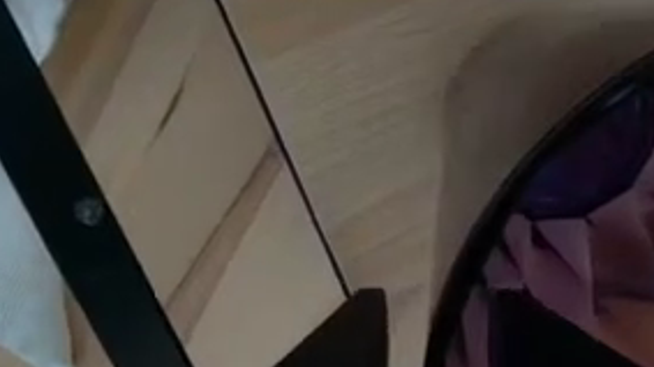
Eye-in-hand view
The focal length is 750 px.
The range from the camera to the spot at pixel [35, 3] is 0.238 m.
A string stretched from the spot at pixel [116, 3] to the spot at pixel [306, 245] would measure 0.111 m.
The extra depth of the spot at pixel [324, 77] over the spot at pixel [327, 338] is 0.149 m.
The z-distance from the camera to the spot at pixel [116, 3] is 0.271 m.
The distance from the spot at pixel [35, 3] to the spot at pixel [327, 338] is 0.190 m.
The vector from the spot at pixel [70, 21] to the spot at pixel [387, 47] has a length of 0.120 m.
